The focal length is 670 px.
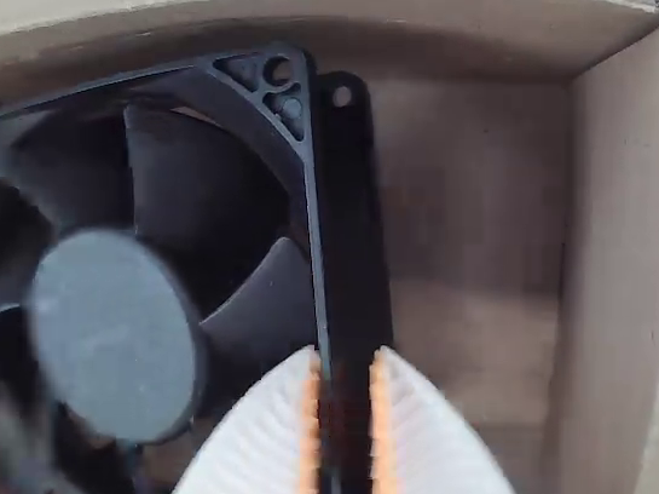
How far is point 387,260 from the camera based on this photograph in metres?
0.163

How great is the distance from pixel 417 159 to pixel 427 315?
38 mm

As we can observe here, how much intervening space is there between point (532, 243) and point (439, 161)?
3.0 centimetres

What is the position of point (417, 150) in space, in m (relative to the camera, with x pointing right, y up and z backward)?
(0.021, 0.023, -0.157)

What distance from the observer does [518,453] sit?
163 millimetres

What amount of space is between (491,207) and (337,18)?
3.11 inches

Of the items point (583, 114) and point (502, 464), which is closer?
point (583, 114)

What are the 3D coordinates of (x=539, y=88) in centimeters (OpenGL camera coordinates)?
(4.9, 3.8, -14.7)

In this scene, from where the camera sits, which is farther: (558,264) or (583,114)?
(558,264)

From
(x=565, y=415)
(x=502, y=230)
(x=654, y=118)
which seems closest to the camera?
(x=654, y=118)

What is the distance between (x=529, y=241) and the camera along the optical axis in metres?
0.154

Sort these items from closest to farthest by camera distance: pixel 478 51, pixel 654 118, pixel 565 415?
pixel 654 118
pixel 478 51
pixel 565 415

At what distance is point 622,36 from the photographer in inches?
3.17

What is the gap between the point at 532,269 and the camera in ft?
0.507

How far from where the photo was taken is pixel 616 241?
9.7cm

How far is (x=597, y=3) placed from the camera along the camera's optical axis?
0.066 metres

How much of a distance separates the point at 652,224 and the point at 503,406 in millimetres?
96

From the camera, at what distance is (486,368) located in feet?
0.530

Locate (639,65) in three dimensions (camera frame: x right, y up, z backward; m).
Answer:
(0.043, 0.025, -0.080)

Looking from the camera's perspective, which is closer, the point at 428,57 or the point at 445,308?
the point at 428,57

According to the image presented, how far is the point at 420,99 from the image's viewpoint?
0.154 m

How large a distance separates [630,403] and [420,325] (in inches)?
3.38

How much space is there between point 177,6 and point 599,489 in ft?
0.307
